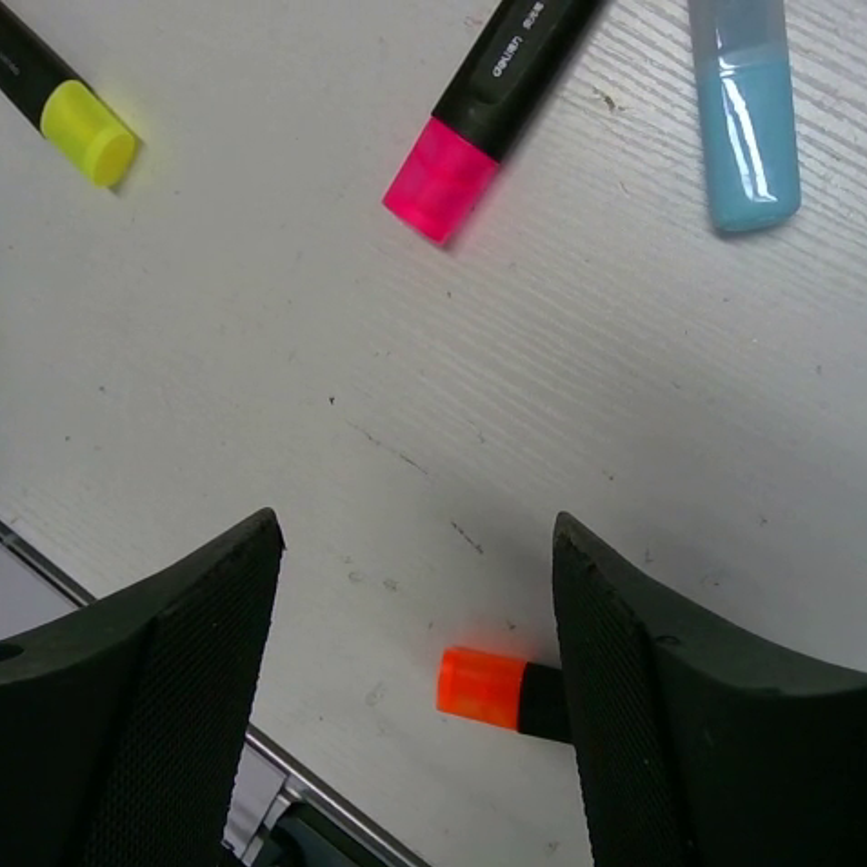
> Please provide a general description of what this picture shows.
The picture shows brightly coloured highlighters spread across a pale, scuffed tabletop, with two dark gripper fingers in the foreground.
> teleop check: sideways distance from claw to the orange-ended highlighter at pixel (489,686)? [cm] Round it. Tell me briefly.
About 2cm to the right, I think.
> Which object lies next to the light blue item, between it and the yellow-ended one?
The pink-ended highlighter.
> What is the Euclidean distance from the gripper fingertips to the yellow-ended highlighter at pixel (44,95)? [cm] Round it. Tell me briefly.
25cm away.
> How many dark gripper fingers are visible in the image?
There are two gripper fingers visible.
